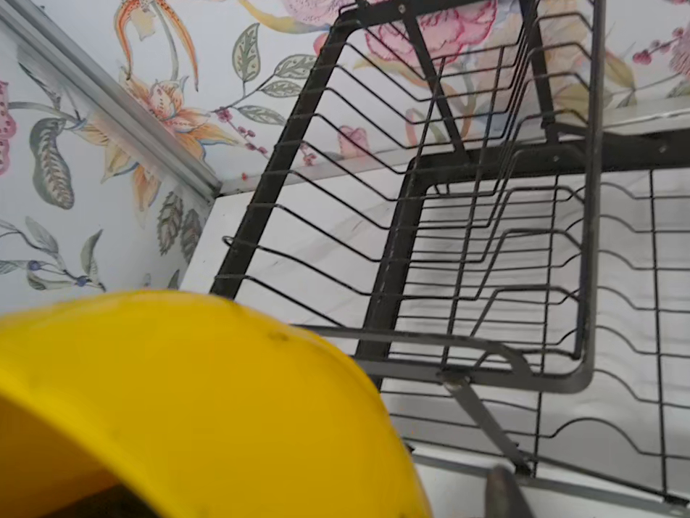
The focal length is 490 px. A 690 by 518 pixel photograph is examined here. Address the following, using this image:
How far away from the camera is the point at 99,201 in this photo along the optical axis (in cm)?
71.3

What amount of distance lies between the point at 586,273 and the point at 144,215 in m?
0.69

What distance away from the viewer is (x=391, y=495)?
7.8cm

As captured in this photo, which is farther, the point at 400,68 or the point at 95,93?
the point at 95,93

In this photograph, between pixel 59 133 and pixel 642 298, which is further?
pixel 59 133

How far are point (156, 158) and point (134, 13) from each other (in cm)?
21.9

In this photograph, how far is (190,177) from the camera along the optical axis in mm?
808

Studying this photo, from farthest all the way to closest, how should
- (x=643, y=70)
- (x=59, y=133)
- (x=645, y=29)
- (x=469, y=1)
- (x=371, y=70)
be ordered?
1. (x=59, y=133)
2. (x=371, y=70)
3. (x=643, y=70)
4. (x=645, y=29)
5. (x=469, y=1)

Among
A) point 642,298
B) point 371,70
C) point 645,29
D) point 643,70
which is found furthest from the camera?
point 371,70

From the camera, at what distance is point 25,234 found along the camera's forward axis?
639 millimetres

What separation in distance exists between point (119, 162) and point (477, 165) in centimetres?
50.9

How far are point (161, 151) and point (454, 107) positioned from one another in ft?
1.43

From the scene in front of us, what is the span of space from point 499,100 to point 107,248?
1.803ft

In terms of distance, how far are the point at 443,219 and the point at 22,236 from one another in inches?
19.11

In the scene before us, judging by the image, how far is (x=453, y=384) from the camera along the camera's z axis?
209 mm

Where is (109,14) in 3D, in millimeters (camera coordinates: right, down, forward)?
(-269, -271, 610)

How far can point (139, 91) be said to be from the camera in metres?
0.71

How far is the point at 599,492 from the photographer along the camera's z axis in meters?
0.35

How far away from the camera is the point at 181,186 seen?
0.82m

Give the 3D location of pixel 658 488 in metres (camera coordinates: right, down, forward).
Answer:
(0.228, 0.156, 0.332)

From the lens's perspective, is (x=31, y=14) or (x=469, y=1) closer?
(x=469, y=1)

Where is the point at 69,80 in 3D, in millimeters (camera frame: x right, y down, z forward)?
(-342, -217, 680)

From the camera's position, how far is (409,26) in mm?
381
